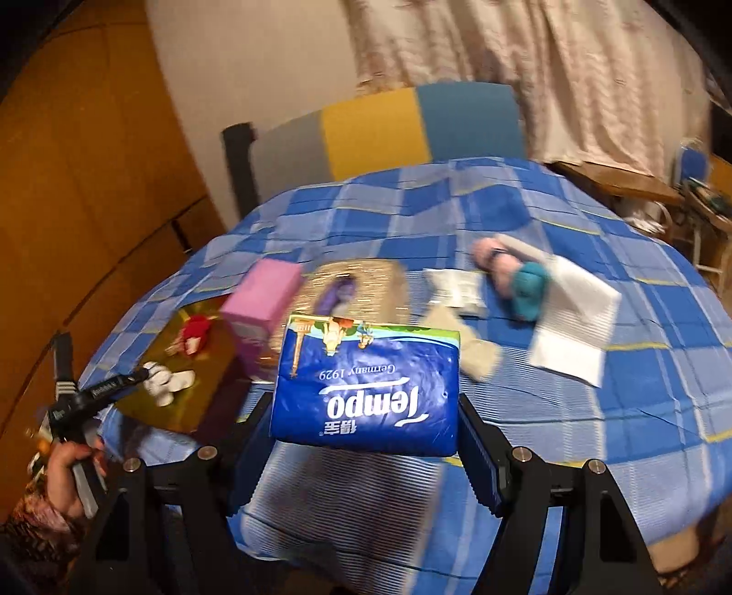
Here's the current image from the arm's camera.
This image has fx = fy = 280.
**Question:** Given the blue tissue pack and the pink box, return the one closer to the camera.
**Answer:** the blue tissue pack

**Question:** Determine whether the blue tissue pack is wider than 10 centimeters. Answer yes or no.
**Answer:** no

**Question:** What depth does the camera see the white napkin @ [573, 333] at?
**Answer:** about 28.1 centimeters

